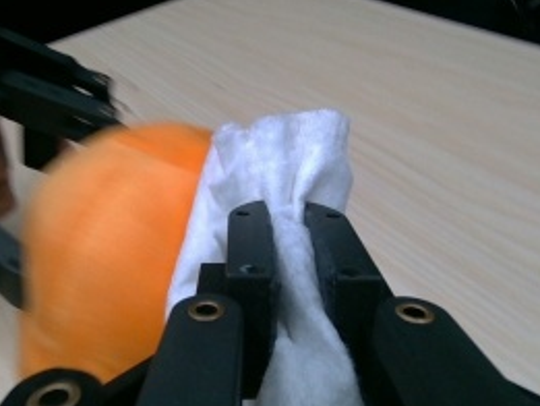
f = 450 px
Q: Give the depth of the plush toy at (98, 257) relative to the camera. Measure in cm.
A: Roughly 9.7 centimetres from the viewpoint.
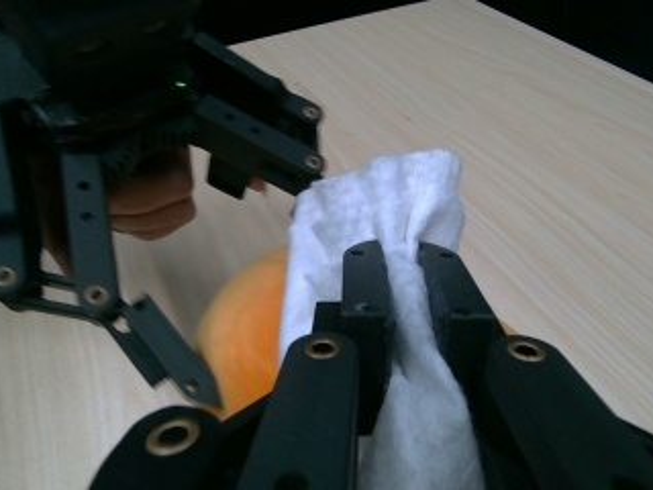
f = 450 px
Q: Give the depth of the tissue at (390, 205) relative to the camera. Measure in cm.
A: Roughly 12.6 centimetres from the viewpoint.
